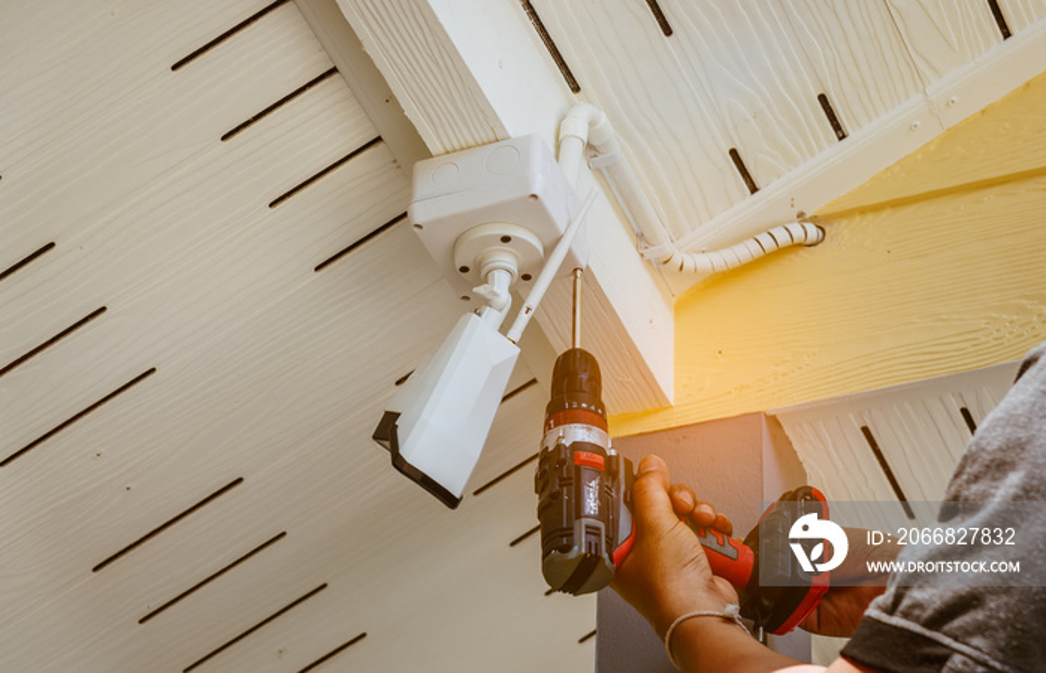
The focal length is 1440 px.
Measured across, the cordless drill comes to 0.08 m.
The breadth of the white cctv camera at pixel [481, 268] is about 0.10 m.
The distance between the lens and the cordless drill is 0.92 m.
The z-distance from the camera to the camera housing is 0.90 m.
